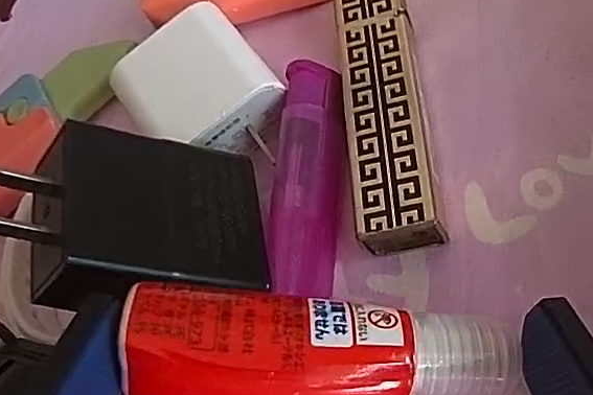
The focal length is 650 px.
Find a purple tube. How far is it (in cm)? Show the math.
Pixel: (311, 122)
Edges: (274, 175), (340, 181)
Apparent size = sqrt((340 - 274)**2 + (181 - 175)**2) = 66 px
True size ~ 1.7 cm
Depth = focal length * true size / apparent size = 650 * 1.7 / 66 = 16.7 cm
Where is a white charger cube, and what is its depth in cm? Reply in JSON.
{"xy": [195, 85], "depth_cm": 17.9}
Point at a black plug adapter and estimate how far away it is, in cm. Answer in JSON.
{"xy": [126, 207], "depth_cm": 13.5}
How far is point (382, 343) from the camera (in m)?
0.113
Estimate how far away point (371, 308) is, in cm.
12.1
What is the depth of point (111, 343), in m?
0.100
